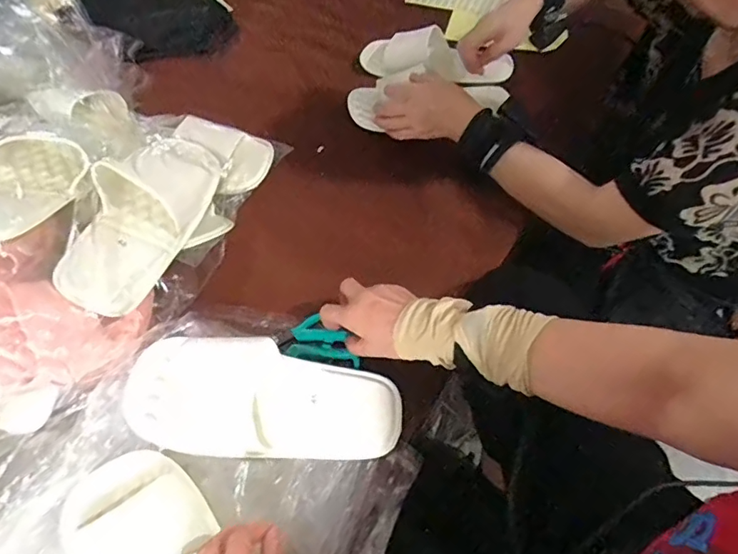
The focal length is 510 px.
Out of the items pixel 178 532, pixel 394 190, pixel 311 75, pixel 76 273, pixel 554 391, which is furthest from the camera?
pixel 311 75

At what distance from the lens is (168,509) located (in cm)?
46.7

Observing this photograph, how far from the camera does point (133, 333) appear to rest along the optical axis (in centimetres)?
54.6

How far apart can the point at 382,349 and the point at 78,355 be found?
28.9 centimetres

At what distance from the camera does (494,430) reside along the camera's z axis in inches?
27.90

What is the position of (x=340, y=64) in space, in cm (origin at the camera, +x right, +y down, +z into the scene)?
(-4.9, -36.4, 86.7)

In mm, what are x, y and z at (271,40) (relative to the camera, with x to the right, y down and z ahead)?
(-179, -434, 928)

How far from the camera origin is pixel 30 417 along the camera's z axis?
0.527 m

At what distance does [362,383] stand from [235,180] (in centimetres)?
35.3

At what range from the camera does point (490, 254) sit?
648mm

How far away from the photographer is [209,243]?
2.011 ft

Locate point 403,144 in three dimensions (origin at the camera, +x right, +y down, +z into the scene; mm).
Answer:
(51, -196, 748)

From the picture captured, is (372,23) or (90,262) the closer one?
(90,262)

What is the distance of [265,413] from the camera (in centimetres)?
50.4

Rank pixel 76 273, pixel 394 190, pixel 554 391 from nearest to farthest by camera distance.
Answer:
pixel 554 391 → pixel 76 273 → pixel 394 190

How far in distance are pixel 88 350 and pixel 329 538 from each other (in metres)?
0.289

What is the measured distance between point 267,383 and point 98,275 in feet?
0.672

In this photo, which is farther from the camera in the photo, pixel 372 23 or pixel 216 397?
pixel 372 23

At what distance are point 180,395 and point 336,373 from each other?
15.7cm

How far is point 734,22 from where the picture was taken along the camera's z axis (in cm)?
57.9

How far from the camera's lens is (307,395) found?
52.1 cm

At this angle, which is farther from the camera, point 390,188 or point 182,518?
point 390,188

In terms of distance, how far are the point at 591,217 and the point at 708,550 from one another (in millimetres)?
452
